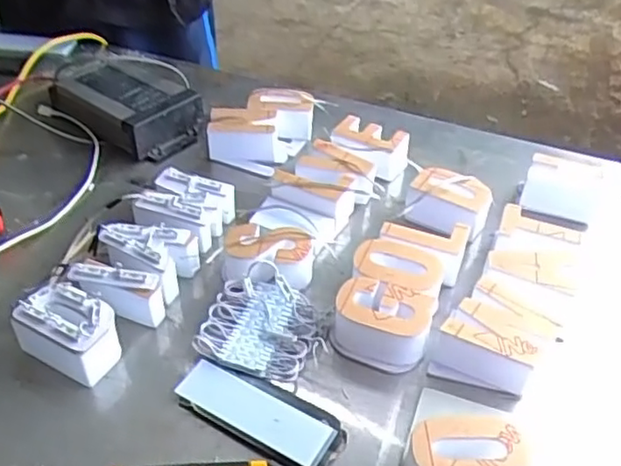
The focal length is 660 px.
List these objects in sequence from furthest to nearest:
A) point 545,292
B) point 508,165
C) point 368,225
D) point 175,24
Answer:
point 175,24 > point 508,165 > point 368,225 > point 545,292

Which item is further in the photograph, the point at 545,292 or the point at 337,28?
the point at 337,28

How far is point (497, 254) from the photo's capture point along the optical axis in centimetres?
64.4

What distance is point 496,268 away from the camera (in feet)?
2.062

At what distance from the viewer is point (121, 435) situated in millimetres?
528

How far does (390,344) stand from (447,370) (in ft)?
0.179

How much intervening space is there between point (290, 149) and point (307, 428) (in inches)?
15.76

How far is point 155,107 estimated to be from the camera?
810 millimetres

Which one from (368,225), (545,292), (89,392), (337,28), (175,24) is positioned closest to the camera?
(89,392)

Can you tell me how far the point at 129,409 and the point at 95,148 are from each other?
1.285ft

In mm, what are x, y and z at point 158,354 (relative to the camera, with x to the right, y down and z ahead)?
(-139, 111, 602)

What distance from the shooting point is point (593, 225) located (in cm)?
74.8

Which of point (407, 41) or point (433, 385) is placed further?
point (407, 41)

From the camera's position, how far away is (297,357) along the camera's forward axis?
58.3cm

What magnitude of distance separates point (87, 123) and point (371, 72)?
182.7cm

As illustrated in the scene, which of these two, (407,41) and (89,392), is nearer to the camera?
(89,392)

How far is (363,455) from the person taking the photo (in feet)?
1.711

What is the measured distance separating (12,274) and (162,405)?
0.234m

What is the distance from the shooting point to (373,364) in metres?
0.588

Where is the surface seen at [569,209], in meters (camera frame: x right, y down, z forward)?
(0.296, -0.027, 0.756)

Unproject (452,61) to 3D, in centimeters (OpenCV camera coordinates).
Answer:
(58.3, -70.3, 271.6)

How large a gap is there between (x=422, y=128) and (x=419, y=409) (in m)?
0.431

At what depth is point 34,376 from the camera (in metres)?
0.572
